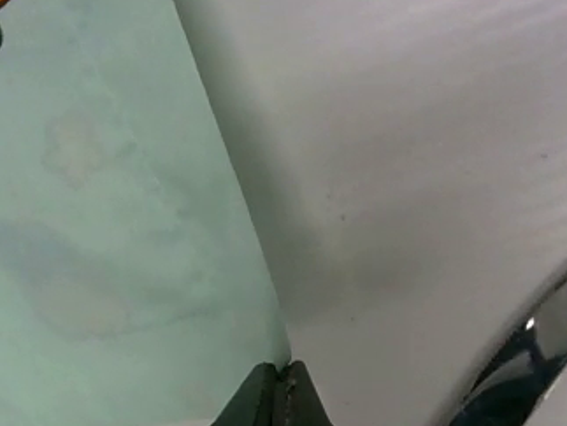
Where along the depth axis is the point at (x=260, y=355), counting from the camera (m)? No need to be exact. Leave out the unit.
0.18
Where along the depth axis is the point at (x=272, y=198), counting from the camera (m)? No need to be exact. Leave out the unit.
0.17
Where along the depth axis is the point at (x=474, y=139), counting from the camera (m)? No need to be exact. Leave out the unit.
0.15
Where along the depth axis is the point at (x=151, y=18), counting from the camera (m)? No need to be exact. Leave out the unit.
0.16
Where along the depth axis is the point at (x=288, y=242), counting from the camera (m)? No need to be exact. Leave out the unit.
0.17
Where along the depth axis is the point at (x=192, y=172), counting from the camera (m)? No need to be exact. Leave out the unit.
0.17
